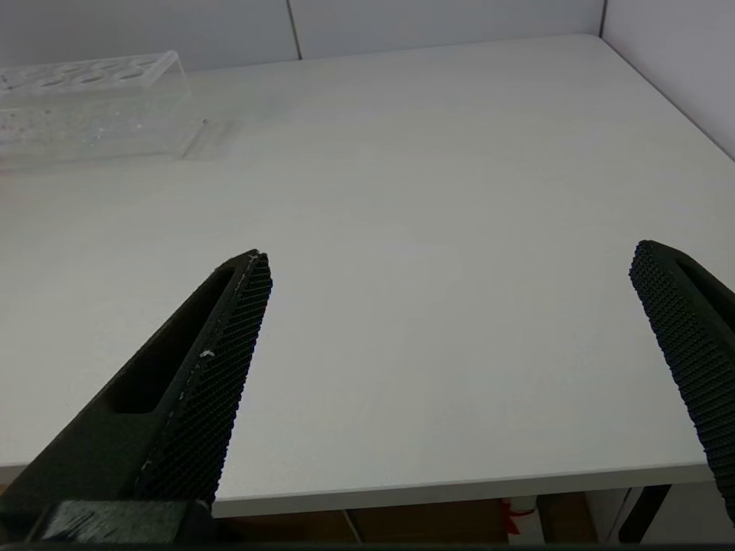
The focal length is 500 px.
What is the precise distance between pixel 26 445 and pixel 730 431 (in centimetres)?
33.1

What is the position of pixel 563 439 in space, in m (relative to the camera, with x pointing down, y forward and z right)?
(0.085, 0.247, 0.101)

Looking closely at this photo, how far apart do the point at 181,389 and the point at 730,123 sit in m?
0.507

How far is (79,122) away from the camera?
1.701 ft

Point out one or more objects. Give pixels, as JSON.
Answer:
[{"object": "clear plastic rack", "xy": [63, 114]}]

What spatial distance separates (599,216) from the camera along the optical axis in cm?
37.2

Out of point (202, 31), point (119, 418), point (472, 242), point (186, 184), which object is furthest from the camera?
point (202, 31)

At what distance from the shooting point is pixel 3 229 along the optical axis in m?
0.454

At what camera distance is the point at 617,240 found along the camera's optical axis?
1.143 ft

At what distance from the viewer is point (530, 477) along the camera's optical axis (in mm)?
238

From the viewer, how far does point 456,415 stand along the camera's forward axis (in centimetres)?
26.6

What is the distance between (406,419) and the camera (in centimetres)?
26.9

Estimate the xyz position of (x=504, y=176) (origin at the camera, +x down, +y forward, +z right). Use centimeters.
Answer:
(-8.7, 42.8, 12.0)

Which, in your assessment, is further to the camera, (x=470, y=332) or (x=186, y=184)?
(x=186, y=184)

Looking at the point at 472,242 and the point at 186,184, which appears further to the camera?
the point at 186,184

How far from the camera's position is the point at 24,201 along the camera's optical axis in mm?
489

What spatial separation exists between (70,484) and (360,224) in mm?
343

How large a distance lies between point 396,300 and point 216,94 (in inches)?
18.08
